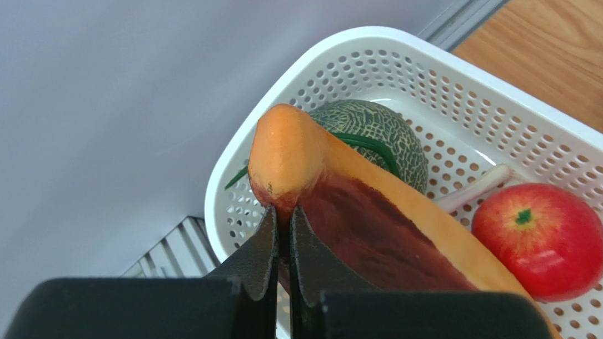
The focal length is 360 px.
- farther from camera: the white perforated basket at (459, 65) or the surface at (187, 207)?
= surface at (187, 207)
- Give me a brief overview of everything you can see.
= My dark gripper is at the bottom of the view, at the end of a long orange and dark reddish-brown object. Behind it is a white basket full of small holes, holding a round green item with a netted surface, a shiny red tomato-like item and a pale stick-like piece. A plain pale grey surface fills the left side, and a wood-coloured surface shows in the top right corner.
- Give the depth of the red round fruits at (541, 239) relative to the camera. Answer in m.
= 0.226
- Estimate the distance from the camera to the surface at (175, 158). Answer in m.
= 0.343
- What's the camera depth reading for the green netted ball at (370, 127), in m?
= 0.245
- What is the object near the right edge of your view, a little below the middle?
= It is a shiny, round red item that looks like a tomato, with a small green mark on it.
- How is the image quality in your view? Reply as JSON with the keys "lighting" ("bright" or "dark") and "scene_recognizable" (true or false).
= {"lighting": "bright", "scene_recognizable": true}
